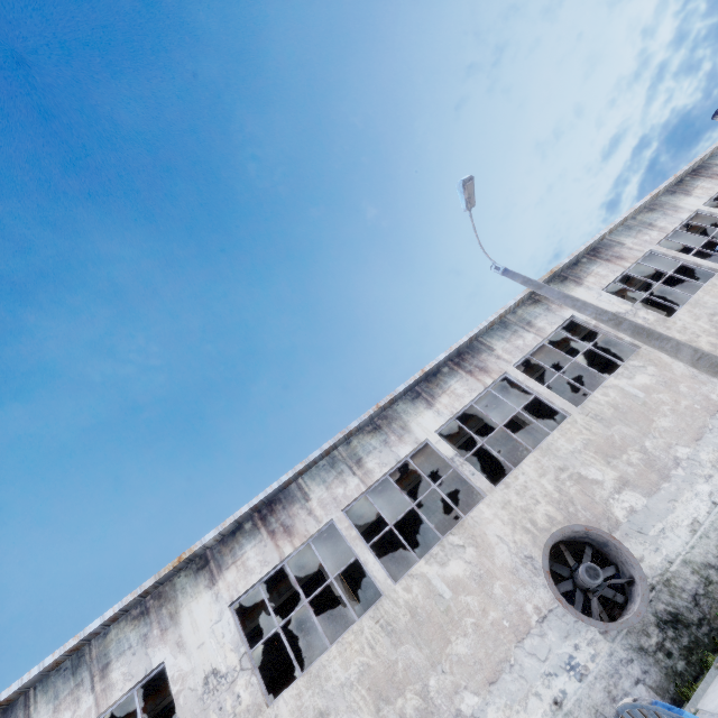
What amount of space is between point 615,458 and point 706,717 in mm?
5723

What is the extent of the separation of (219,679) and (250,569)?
2510 millimetres

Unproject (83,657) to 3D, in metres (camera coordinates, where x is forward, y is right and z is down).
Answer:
(10.23, -7.85, 8.52)

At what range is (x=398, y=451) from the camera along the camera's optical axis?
40.6 ft

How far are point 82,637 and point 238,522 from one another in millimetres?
4925

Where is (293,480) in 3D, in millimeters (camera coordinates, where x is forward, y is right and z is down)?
(12359, -2259, 4191)

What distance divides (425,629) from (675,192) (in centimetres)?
2339

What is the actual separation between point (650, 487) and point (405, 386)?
777 centimetres

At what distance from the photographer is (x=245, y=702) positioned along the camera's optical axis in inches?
350

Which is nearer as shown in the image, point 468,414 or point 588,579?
point 588,579

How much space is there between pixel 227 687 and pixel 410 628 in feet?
16.1

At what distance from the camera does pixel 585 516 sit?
10.0 m

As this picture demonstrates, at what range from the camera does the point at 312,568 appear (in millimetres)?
13219

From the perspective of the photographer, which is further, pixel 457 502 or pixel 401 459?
pixel 457 502

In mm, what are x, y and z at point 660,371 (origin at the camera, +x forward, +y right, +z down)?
(12359, 10370, 444)

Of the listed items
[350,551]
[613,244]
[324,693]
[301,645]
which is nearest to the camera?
[324,693]

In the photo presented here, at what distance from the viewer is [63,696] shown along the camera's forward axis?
974cm

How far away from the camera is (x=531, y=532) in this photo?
1004 centimetres

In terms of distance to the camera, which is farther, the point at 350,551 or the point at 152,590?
the point at 350,551

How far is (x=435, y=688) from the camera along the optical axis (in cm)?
838

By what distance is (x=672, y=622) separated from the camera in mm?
8312

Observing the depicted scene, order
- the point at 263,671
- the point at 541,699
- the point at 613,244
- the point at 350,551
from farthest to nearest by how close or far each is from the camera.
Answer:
the point at 263,671 → the point at 350,551 → the point at 613,244 → the point at 541,699

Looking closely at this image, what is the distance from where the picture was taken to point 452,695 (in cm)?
826
